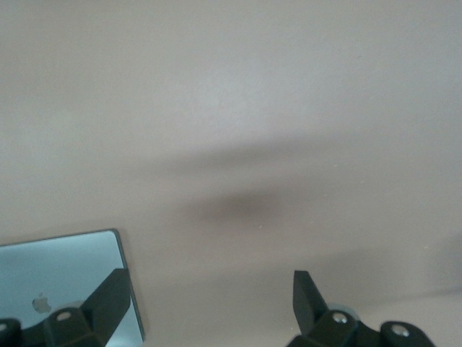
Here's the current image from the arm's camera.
Prompt: Q: lateral offset of the laptop seen at (48, 275) from the end effector's fingertips. No need to be exact.
Response: 0.29 m to the left

Prompt: What forward advance puts the fingertips level with the laptop seen at (48, 275)? No need to be exact.
Response: About 0.28 m

